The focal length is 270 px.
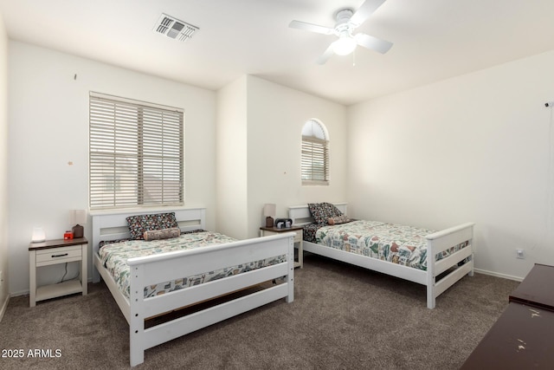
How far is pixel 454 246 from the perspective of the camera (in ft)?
10.1

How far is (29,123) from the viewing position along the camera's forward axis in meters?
3.01

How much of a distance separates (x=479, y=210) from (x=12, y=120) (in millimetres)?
5822

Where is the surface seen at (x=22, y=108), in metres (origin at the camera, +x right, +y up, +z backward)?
(-2.82, 0.85, -2.98)

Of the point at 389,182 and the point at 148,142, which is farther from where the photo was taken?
the point at 389,182

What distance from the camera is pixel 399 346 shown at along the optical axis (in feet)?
6.66

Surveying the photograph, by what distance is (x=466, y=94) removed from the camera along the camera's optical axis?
380cm

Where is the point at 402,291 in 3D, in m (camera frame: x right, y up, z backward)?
(1.42, -1.21, -3.05)

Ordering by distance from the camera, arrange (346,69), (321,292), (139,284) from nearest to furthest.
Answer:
1. (139,284)
2. (321,292)
3. (346,69)

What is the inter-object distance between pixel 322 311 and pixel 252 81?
315cm

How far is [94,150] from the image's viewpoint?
343cm

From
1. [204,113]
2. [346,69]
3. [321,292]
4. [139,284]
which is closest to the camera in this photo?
[139,284]

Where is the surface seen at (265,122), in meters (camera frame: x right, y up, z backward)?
(-0.18, 0.95, -4.09)

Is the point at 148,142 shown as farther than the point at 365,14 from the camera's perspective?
Yes

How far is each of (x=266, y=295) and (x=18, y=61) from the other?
3680mm

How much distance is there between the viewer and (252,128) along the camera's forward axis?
3.92 meters

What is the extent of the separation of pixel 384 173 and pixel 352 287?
7.72 feet

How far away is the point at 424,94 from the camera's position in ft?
13.9

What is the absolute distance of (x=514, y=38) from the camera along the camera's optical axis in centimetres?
289

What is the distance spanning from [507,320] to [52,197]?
4.09 metres

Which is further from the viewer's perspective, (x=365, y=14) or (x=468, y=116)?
(x=468, y=116)

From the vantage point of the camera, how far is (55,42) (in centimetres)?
298

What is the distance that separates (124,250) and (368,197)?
13.1 ft
